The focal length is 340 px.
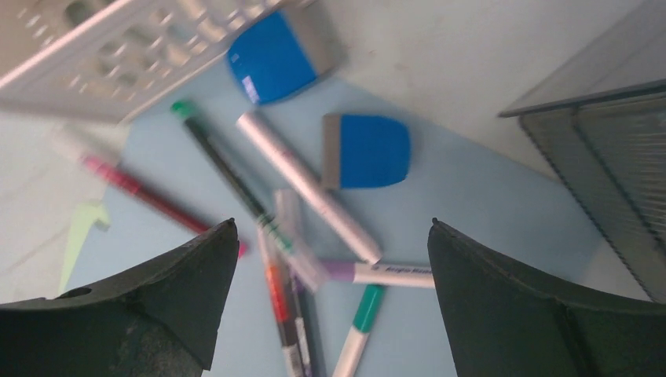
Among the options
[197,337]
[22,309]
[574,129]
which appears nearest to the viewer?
[22,309]

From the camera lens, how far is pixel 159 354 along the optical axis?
0.082 meters

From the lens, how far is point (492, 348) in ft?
0.291

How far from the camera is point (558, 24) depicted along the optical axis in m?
0.210

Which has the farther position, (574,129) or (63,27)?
(63,27)

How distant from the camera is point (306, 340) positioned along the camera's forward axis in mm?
217

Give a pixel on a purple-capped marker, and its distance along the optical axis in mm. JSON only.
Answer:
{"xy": [385, 272], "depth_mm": 215}

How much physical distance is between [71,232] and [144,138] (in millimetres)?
80

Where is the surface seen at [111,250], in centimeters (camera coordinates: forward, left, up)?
(21.9, 14.6, -4.0)

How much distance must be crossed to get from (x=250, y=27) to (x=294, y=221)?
11.8 cm

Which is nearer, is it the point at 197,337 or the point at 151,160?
the point at 197,337

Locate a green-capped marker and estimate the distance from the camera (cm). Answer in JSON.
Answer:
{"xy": [361, 314], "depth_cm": 21.7}

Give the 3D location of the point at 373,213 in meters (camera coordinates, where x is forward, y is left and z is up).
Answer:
(0.220, -0.024, -0.016)

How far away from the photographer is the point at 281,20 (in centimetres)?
18.6

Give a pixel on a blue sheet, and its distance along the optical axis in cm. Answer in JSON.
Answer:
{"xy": [471, 204], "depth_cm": 22.1}

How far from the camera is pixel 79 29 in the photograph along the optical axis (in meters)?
0.120

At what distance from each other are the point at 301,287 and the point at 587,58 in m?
0.222

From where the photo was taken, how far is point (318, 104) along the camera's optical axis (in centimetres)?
21.3

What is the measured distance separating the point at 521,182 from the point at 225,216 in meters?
0.193

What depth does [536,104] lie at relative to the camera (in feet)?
0.637
